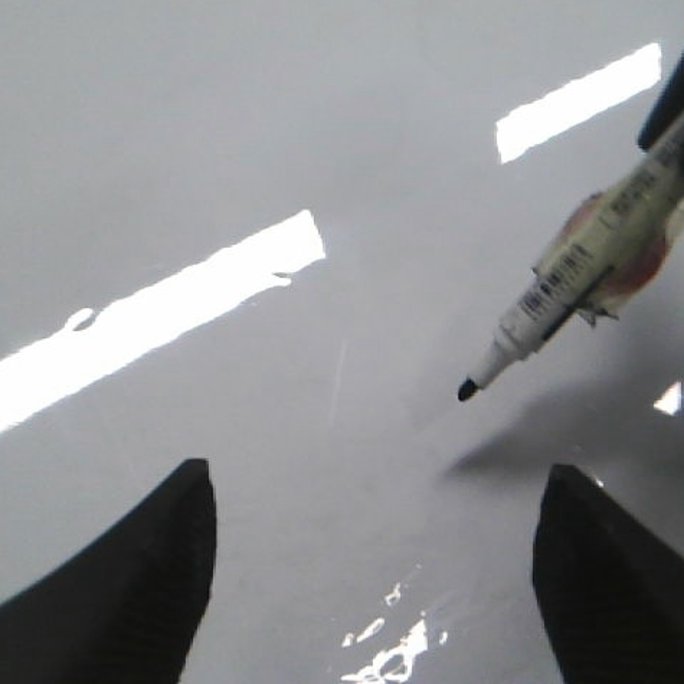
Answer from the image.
> what correction lines the end effector up with the marker seen at 612,245? horizontal and vertical
Right by 6.5 cm / up by 2.0 cm
> Given the gripper's current pointing direction, how far ahead of the fingertips is the marker seen at 612,245?
8.8 cm
